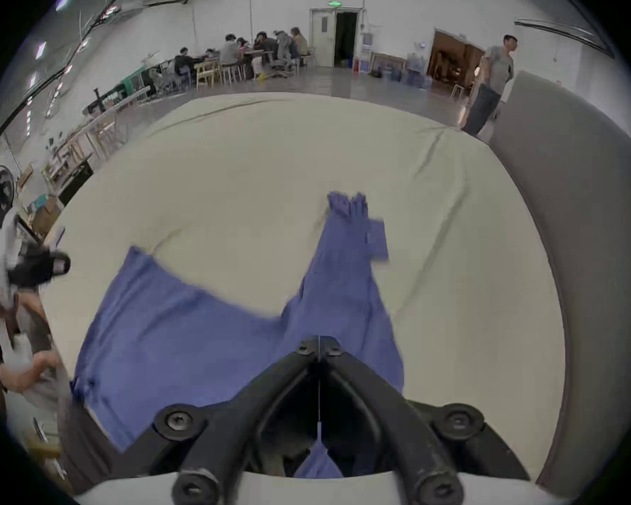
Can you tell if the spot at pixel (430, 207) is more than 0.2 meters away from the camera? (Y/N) Y.
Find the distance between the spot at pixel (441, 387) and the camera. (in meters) 0.213 meters.
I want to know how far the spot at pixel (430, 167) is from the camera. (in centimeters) 50.1 centimeters.
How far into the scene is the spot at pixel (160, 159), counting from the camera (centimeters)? 52.4 centimeters.
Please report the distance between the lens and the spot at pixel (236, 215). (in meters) 0.377 meters.
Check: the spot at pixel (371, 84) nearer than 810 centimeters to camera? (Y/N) Y.
